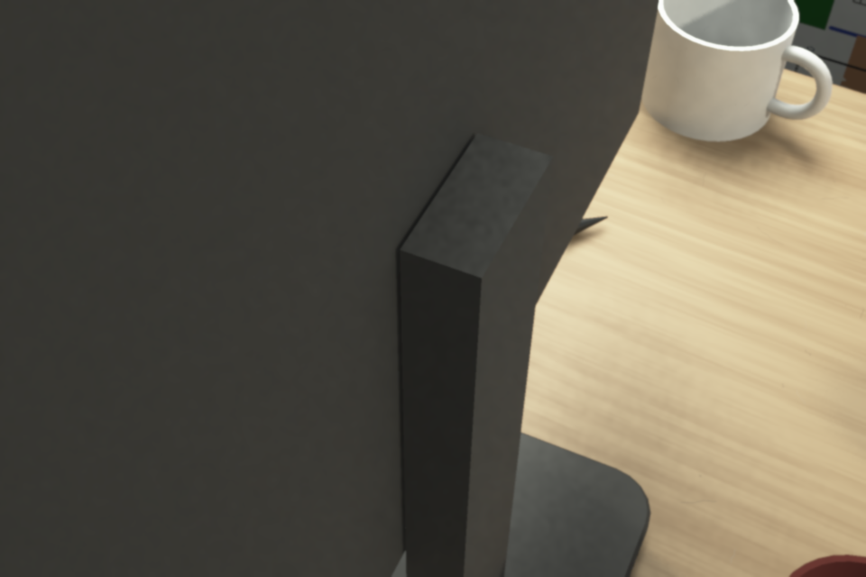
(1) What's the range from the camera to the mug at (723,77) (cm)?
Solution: The mug at (723,77) has a depth from the camera of 73.4 cm.
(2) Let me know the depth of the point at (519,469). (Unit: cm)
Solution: The point at (519,469) has a depth from the camera of 58.8 cm.
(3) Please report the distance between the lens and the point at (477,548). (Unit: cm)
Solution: From the lens, the point at (477,548) is about 45.1 cm away.
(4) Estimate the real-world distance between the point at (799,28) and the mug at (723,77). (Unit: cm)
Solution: Straight-line distance, the point at (799,28) to the mug at (723,77): 51.9 cm.
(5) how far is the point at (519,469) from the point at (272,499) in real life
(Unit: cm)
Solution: The distance of the point at (272,499) from the point at (519,469) is about 30.8 cm.
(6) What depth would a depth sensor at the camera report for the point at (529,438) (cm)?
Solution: The point at (529,438) lies at roughly 60.1 cm from the camera.
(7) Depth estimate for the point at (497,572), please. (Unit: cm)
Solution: The range from the camera to the point at (497,572) is 52.3 cm.
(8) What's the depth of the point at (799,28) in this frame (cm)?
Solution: The depth of the point at (799,28) is 119.4 cm.
